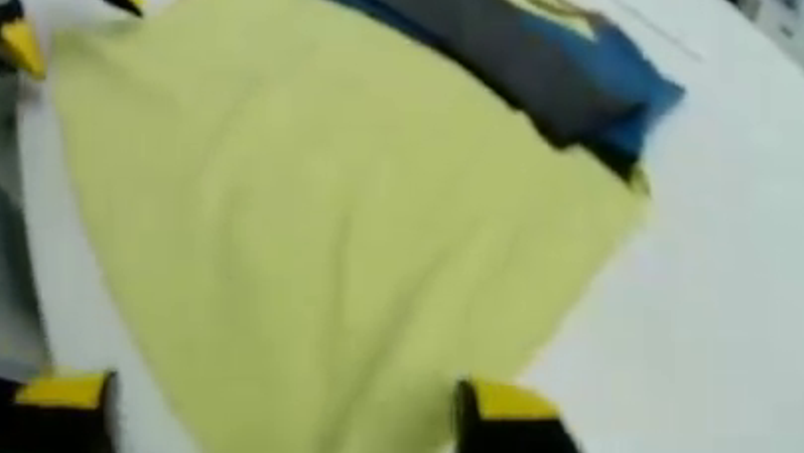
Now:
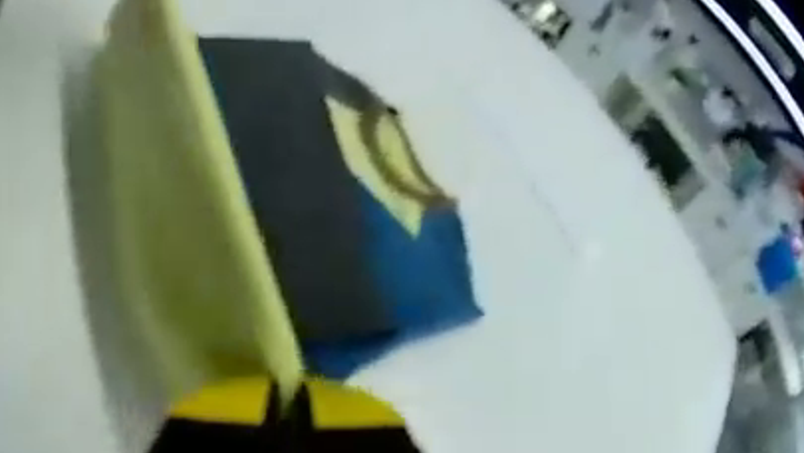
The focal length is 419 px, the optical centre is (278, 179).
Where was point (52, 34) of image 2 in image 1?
[92, 23]
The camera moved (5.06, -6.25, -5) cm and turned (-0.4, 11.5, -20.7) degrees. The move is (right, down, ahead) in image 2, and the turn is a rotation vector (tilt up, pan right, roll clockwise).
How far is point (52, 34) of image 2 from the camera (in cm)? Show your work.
In image 1: (92, 23)
Lens distortion: too large to triangulate
Depth ≈ 34.0 cm
